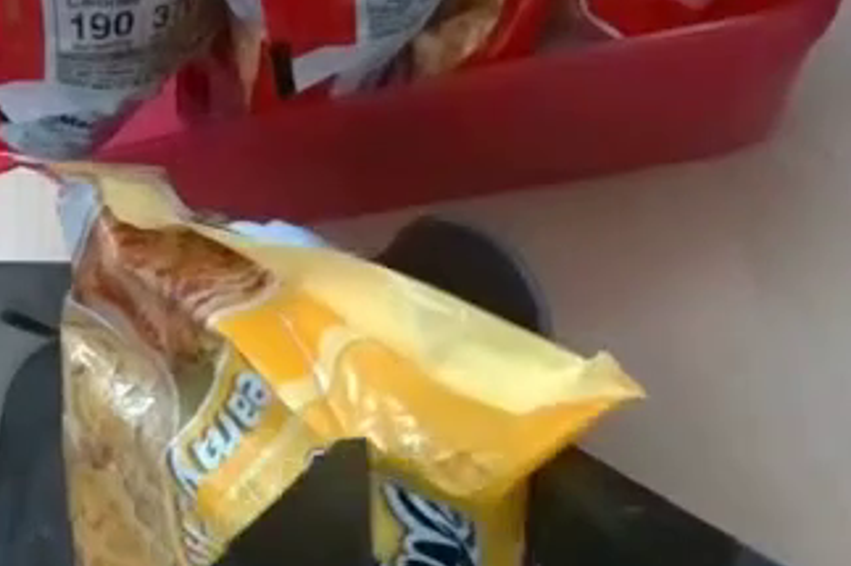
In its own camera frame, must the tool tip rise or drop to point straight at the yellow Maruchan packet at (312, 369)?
up

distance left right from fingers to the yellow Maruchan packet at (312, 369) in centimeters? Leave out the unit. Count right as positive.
-2.0

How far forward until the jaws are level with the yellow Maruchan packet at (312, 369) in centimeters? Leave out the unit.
0.7

